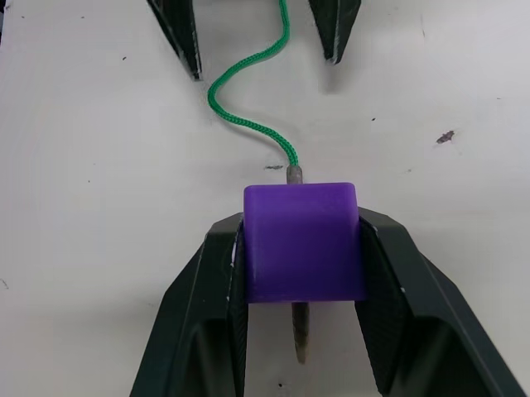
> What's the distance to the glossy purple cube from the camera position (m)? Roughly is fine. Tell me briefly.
Depth: 0.08 m.
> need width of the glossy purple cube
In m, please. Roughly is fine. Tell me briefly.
0.03 m, roughly.
